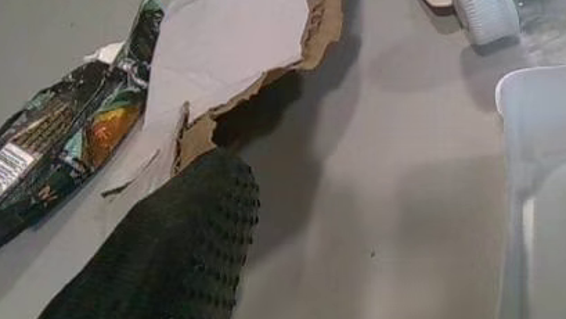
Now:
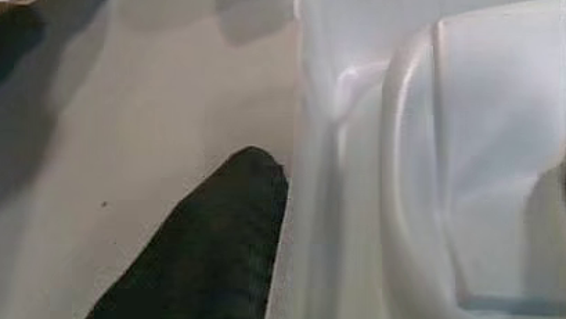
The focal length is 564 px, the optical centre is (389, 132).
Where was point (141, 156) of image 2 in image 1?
[402, 210]
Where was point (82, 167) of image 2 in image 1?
[347, 215]
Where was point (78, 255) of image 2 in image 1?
[350, 298]
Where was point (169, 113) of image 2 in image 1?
[425, 171]
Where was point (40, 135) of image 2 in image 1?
[308, 181]
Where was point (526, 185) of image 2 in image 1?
out of view
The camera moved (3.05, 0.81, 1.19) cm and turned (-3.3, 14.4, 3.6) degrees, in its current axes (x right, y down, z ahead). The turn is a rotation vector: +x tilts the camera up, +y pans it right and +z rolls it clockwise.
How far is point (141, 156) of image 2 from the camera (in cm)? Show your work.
Match in image 1: (402, 210)
Lens distortion: small
Corrected for the turn = (402, 210) rotated by (3.3, -14.4, -3.6) degrees = (262, 182)
Shift in x = 262 - 141 = 121 px
Pixels from centre = 262 - 389 = -127 px
Depth = (focal length * move right - pixels from centre * move ahead) / shift = (564 * 3.05 - (-127) * 1.19) / 121 = (1720.2 - (-151.13)) / 121 = 1871.33 / 121 = 15.5 cm
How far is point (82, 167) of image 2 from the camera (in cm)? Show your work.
Match in image 1: (347, 215)
Lens distortion: small
Corrected for the turn = (347, 215) rotated by (3.3, -14.4, -3.6) degrees = (204, 192)
Shift in x = 204 - 82 = 122 px
Pixels from centre = 204 - 389 = -185 px
Depth = (focal length * move right - pixels from centre * move ahead) / shift = (564 * 3.05 - (-185) * 1.19) / 122 = (1720.2 - (-220.15)) / 122 = 1940.35 / 122 = 15.9 cm
